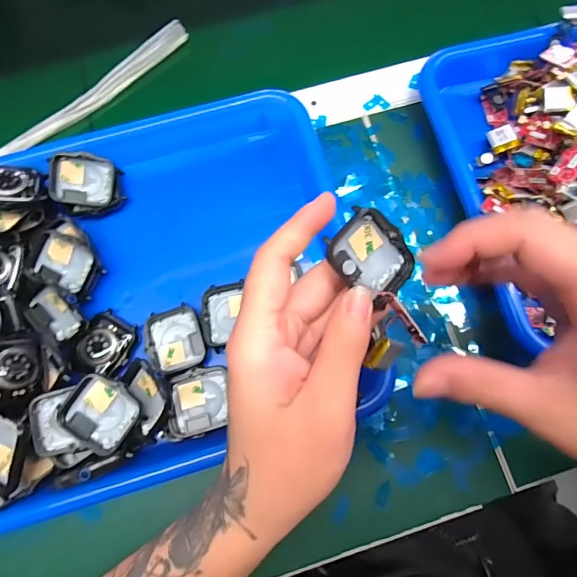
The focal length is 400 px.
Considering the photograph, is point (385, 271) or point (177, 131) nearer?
point (385, 271)

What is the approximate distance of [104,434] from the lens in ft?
0.831

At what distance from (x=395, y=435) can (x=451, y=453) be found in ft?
0.128

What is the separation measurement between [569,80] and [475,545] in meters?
0.375

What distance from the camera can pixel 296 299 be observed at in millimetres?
197

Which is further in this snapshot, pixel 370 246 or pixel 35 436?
pixel 35 436

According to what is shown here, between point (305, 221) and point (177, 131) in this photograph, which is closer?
point (305, 221)

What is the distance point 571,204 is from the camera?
0.857 ft

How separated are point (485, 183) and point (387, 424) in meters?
0.193

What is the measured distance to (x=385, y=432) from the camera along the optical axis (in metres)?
0.276

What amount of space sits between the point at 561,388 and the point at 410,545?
0.239 m

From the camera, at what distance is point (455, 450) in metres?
0.273

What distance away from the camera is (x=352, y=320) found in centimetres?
18.5

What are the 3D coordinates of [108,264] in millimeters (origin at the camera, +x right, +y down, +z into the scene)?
(-133, -19, 301)

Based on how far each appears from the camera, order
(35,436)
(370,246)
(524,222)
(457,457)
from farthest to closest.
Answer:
(457,457), (35,436), (370,246), (524,222)

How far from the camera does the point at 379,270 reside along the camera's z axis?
0.672ft

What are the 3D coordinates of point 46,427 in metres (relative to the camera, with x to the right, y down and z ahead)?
(-0.147, 0.084, 0.253)

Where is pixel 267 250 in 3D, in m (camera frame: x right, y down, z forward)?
(-0.009, -0.018, 0.181)

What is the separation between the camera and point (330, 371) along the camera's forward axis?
175 millimetres

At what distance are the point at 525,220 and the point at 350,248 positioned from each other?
0.077m

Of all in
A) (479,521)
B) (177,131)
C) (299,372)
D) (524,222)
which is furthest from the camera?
(479,521)

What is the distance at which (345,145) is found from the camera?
1.055 feet

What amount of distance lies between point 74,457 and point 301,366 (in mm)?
174
